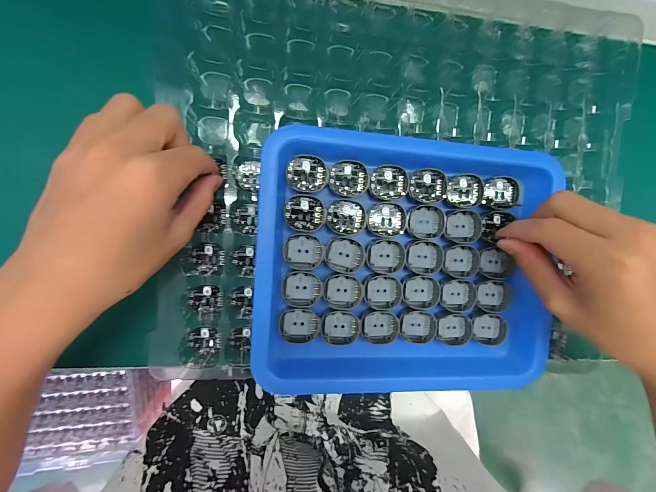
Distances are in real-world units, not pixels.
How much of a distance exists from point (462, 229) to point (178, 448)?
0.28 m

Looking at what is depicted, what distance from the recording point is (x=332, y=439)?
0.31m

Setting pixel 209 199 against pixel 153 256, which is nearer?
pixel 153 256

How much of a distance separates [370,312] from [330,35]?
21.8 centimetres

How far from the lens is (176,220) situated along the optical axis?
0.608ft

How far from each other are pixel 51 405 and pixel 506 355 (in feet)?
2.36

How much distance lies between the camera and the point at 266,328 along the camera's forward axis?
0.676ft

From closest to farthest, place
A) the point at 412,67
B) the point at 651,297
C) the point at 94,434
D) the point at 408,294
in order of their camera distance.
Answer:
the point at 651,297 < the point at 408,294 < the point at 412,67 < the point at 94,434

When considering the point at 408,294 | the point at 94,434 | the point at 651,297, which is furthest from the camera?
the point at 94,434

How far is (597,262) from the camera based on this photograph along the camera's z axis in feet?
0.57

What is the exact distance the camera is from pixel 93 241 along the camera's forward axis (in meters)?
0.15

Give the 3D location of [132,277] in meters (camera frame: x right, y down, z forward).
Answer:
(-0.103, 0.016, 0.166)

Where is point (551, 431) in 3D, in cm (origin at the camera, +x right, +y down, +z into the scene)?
(85.3, 71.1, 120.7)

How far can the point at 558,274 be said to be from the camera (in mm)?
204

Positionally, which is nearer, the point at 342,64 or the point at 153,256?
the point at 153,256

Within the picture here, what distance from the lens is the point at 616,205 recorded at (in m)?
0.27

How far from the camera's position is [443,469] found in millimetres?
283

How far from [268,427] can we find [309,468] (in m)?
0.05

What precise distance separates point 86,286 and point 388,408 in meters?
0.31

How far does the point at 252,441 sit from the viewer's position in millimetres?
284

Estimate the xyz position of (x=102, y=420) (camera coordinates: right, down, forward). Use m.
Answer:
(-0.410, 0.318, 0.575)

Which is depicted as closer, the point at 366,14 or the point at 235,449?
the point at 366,14

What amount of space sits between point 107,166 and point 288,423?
0.895 feet
